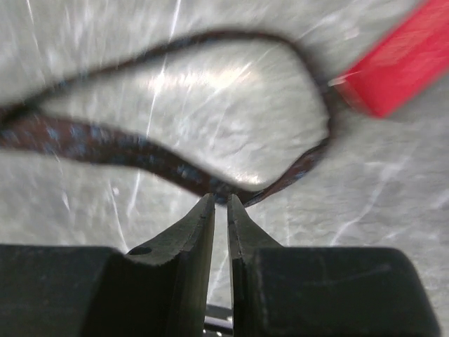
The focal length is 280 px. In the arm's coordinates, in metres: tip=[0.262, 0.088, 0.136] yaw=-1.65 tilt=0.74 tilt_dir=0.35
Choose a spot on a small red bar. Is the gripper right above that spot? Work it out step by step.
Small red bar: pixel (409, 60)
Where the gripper would land: (271, 161)
Offset right in the picture ≈ 0.094 m
Offset up in the picture ≈ 0.078 m
Picture right, in the arm's axes = (cos(yaw), sin(yaw)) = (cos(-1.65), sin(-1.65)) = (-0.079, -0.997)
Picture up, in the arm's axes = (-sin(yaw), cos(yaw)) = (0.997, -0.079)
Move = offset right × picture right + offset up × picture up = 0.094 × (-0.079, -0.997) + 0.078 × (0.997, -0.079) = (0.070, -0.100) m
New position = tip + move = (0.262, 0.088) + (0.070, -0.100) = (0.332, -0.012) m
Length of the move = √(0.070² + (-0.100)²) = 0.122 m
Lined up (within 0.02 m)? 0.122 ≥ 0.02, so no
